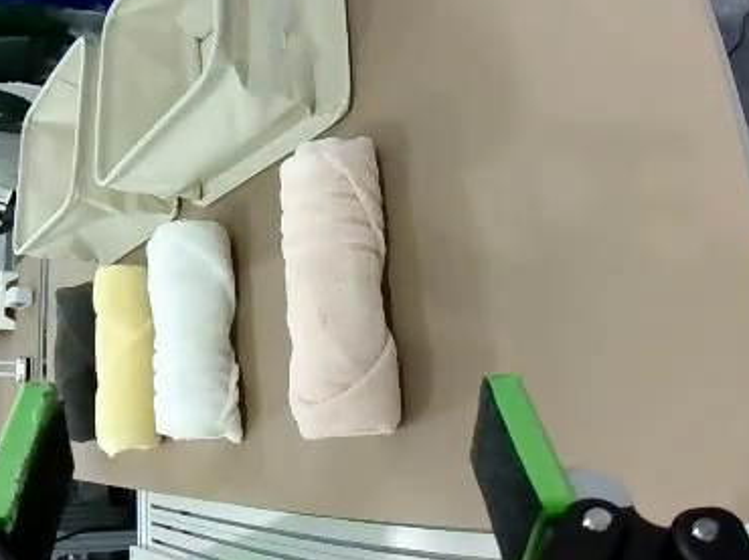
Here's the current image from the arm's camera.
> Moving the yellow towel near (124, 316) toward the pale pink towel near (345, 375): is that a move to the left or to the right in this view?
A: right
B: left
A
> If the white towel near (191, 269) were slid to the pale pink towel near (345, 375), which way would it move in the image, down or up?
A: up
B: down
B
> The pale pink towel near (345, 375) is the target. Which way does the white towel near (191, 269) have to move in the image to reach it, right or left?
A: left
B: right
B
